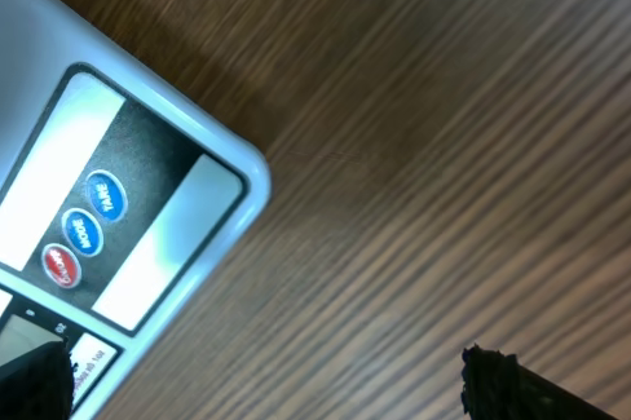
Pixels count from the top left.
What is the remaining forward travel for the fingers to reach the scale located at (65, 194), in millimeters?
38 mm
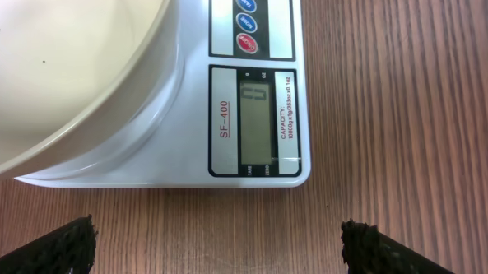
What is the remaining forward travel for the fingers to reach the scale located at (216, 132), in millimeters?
72 mm
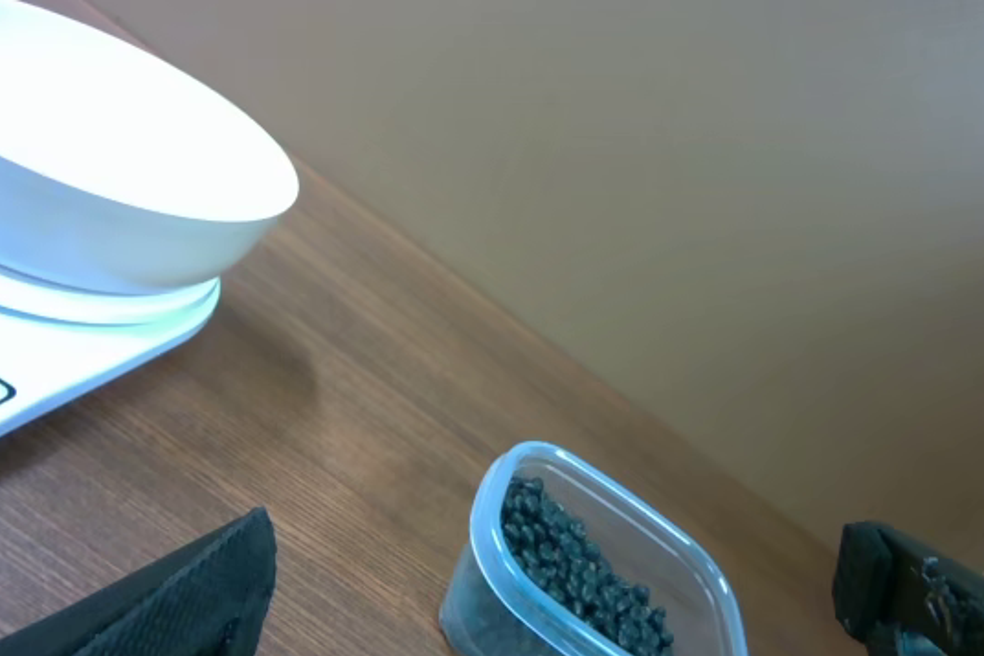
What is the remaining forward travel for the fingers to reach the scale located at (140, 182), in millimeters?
268 mm
